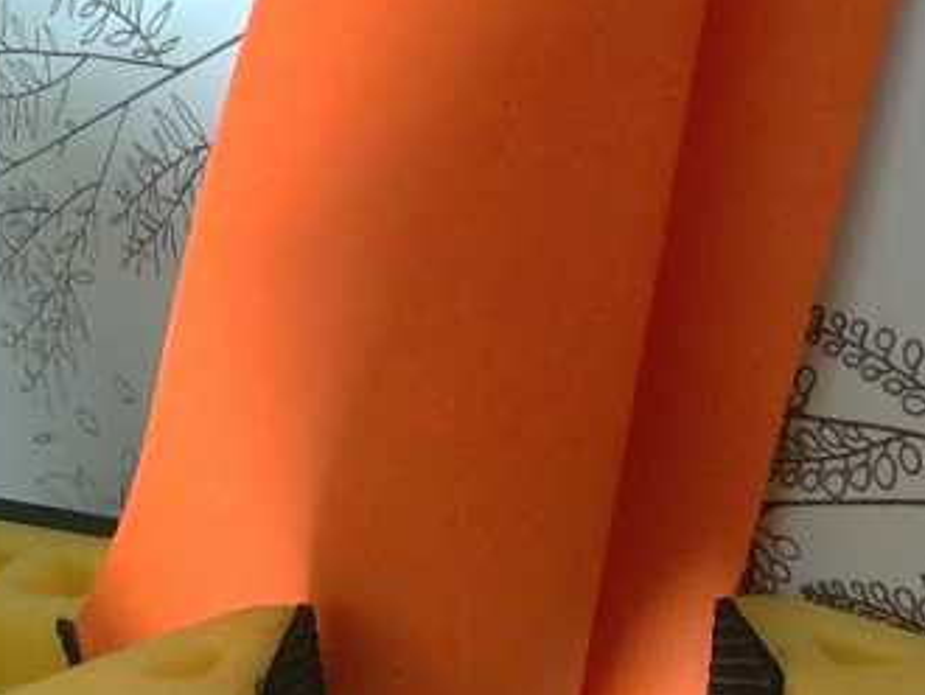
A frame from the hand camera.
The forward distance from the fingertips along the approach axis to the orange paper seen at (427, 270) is 0.9 centimeters.
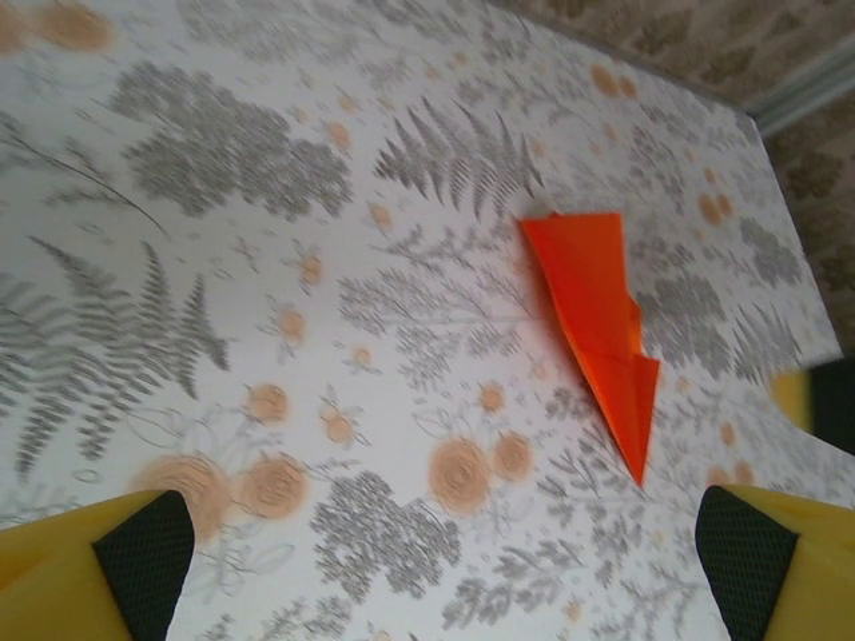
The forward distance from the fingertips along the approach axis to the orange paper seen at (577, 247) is 28.3 centimeters.
